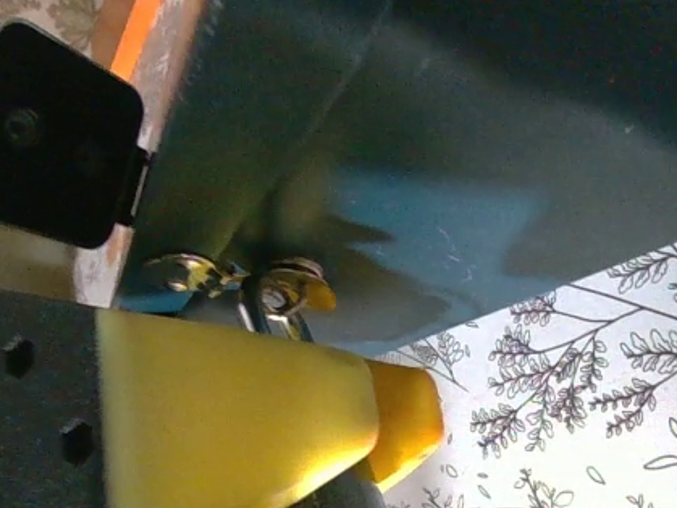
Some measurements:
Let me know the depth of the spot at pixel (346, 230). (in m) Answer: 0.107 meters
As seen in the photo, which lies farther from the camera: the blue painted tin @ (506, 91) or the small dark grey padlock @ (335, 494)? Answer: the small dark grey padlock
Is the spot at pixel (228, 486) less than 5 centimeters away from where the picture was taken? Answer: no
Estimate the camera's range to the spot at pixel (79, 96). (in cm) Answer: 14.6 centimeters
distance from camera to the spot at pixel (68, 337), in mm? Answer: 88 millimeters
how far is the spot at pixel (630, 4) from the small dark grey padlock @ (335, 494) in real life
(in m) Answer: 0.078 meters
